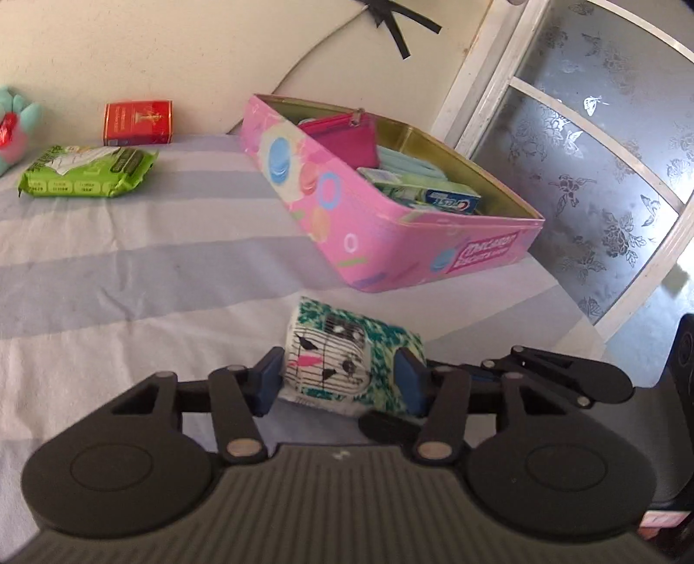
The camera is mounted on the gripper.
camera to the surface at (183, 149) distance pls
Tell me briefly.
The surface at (183, 149) sits about 314 millimetres away.
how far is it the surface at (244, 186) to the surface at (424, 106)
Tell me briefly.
Straight line: 441 millimetres.
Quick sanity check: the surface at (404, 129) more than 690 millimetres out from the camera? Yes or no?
no
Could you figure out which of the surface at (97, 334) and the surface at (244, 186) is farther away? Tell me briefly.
The farther one is the surface at (244, 186).
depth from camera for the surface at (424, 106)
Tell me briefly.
It's roughly 546 millimetres from the lens.
